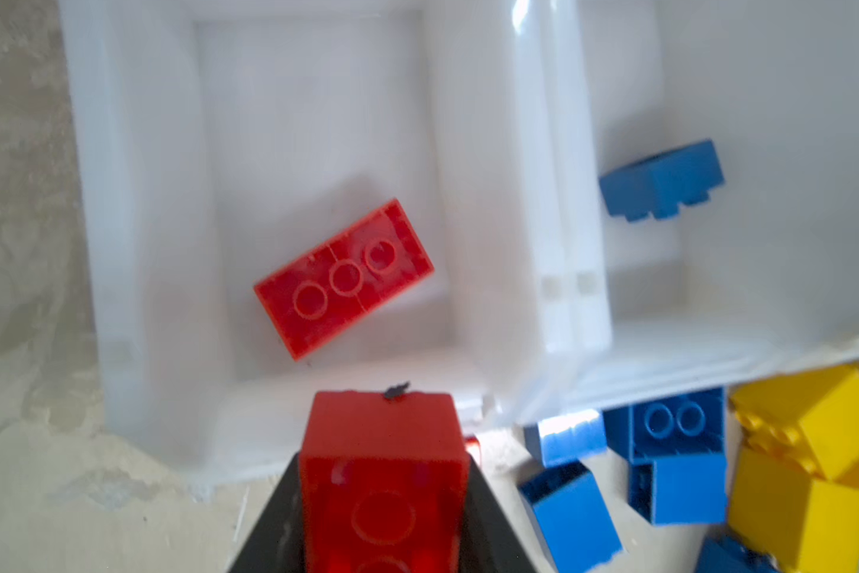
The physical width of the red lego at column 349, row 274 comes out to 0.031 meters.
The estimated length of the red lego at column 349, row 274 is 0.064 meters.
The blue brick at column 567, row 508 lies at roughly 0.179 meters from the camera.
